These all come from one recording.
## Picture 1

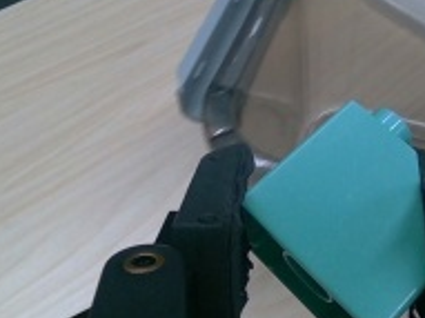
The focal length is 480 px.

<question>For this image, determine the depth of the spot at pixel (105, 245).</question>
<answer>302 millimetres.</answer>
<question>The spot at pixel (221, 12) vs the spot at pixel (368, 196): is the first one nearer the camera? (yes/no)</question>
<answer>no</answer>
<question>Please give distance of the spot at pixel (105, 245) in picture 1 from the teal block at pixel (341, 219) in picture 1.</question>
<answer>Around 236 millimetres.</answer>
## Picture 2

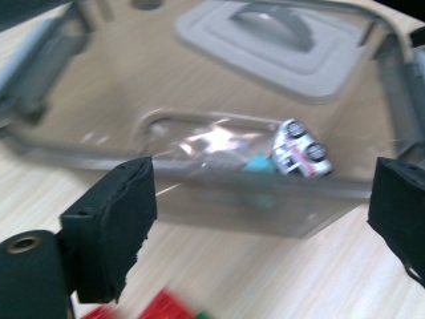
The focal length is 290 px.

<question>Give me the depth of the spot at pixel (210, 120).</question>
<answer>321 millimetres from the camera.</answer>
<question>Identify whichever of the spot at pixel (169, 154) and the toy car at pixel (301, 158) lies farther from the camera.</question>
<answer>The spot at pixel (169, 154) is the farther one.</answer>
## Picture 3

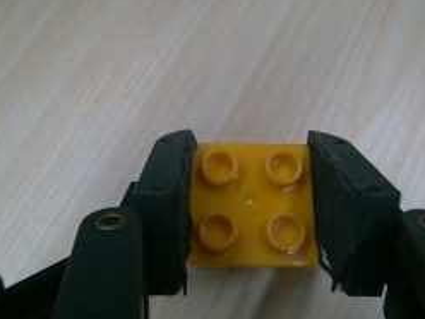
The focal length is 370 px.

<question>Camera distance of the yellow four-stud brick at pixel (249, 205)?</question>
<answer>The camera is 90 millimetres from the yellow four-stud brick at pixel (249, 205).</answer>
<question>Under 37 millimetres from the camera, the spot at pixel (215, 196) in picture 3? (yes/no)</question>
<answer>no</answer>
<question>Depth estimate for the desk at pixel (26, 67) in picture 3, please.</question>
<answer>About 136 millimetres.</answer>
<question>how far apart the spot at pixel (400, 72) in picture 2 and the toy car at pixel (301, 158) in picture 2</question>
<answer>Just about 98 millimetres.</answer>
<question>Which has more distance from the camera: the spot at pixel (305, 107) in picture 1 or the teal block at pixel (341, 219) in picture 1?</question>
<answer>The spot at pixel (305, 107) in picture 1.</answer>
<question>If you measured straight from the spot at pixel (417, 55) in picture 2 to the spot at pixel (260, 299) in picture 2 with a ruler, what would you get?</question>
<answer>216 millimetres</answer>
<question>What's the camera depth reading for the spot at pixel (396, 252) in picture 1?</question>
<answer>I'd estimate 83 millimetres.</answer>
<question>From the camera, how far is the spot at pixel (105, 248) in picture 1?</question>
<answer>That's 302 millimetres.</answer>
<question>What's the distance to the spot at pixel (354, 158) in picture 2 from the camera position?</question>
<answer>287 millimetres, roughly.</answer>
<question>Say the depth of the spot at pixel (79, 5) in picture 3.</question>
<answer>144 millimetres or so.</answer>
